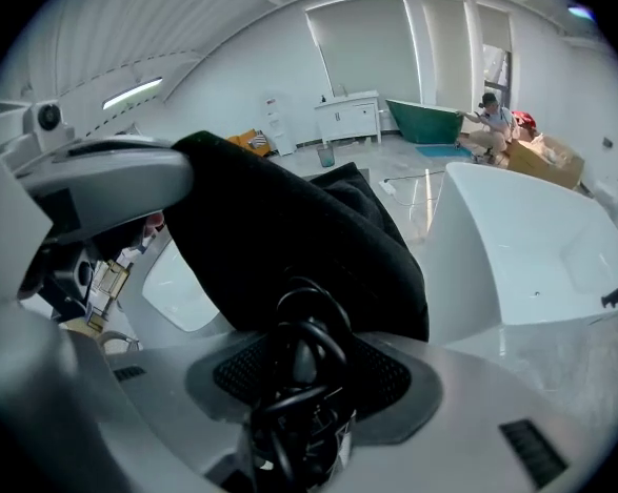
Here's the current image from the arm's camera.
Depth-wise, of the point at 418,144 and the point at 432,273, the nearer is the point at 432,273.
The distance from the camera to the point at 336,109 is 7 feet.
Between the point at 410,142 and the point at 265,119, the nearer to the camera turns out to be the point at 410,142.
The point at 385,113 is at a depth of 7 feet.
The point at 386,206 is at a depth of 4 feet.
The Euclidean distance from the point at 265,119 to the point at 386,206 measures 10 feet.
